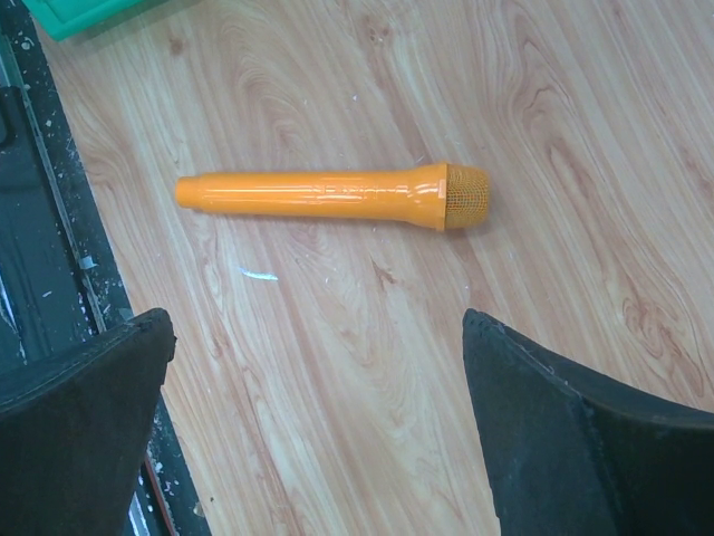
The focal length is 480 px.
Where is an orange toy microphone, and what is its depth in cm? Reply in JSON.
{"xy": [432, 195], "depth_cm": 32.3}
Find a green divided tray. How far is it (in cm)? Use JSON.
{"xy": [70, 21], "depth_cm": 38.6}
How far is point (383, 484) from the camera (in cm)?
36.0
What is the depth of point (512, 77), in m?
0.366
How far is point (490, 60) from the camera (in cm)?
36.9
